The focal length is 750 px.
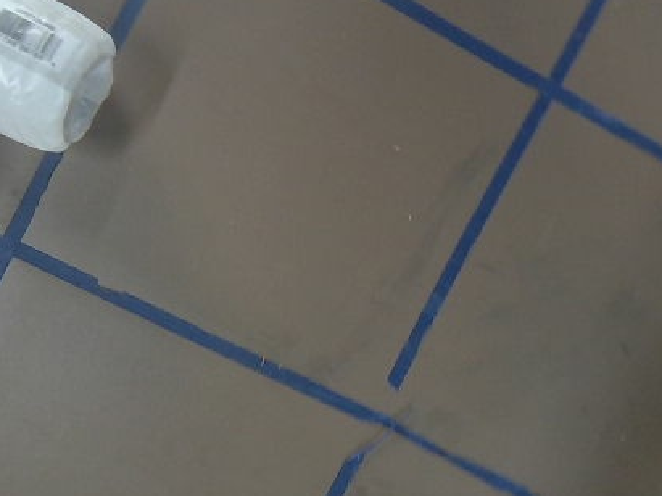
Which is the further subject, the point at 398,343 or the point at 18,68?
the point at 398,343

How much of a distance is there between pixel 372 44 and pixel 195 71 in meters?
0.107

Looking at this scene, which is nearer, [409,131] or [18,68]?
[18,68]

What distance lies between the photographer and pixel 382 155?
465mm

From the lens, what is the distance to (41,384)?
460 mm

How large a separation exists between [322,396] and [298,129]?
16.6 centimetres

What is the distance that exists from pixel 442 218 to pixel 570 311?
10.5cm

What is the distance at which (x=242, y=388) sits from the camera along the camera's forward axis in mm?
466

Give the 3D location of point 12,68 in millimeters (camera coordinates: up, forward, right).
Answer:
(86, 381, -154)

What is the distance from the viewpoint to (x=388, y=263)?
468 millimetres

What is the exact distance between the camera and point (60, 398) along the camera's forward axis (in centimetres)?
46.0

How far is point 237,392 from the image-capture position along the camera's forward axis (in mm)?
466

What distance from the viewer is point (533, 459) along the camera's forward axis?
0.477 m

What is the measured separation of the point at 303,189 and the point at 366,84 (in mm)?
74

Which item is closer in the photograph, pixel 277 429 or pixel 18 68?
pixel 18 68

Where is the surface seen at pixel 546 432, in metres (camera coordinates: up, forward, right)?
(-0.121, 0.477, 0.142)

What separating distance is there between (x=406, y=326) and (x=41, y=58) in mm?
251

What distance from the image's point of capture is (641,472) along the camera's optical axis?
1.579ft

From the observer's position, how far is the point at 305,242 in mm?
465

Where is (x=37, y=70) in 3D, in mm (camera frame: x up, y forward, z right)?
(86, 382, -142)

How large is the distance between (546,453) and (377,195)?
0.665 ft
